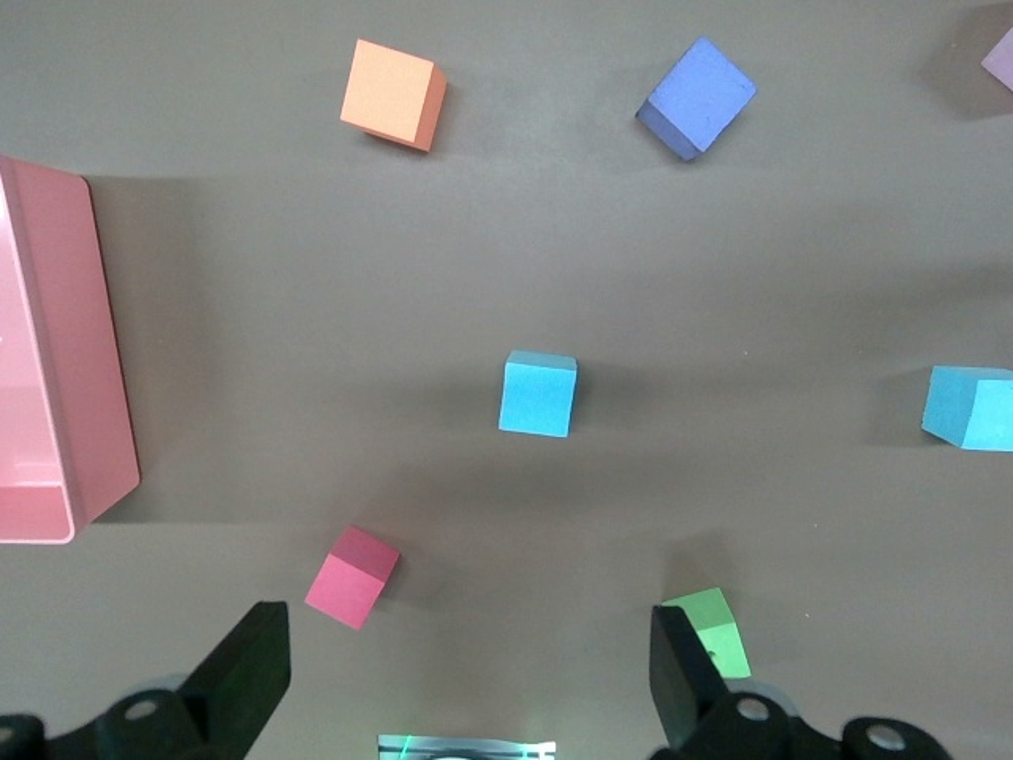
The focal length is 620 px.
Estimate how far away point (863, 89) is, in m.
0.497
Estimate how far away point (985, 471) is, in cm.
56.9
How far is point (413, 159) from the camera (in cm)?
53.0
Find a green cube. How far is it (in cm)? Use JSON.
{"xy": [708, 610], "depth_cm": 58.1}
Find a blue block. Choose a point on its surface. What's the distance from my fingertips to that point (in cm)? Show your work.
Where the fingertips would meet: pixel (473, 618), depth ≈ 16.4 cm
Blue block: pixel (705, 91), depth ≈ 44.9 cm
Forward = object depth - fingertip depth = 44.9 - 16.4 = 28.5 cm
Right of the fingertips ≈ 15.3 cm
Down from the fingertips ≈ -28.0 cm
Distance = sqrt(forward^2 + right^2 + down^2) = sqrt(28.5^2 + 15.3^2 + (-28.0)^2) = 42.8 cm
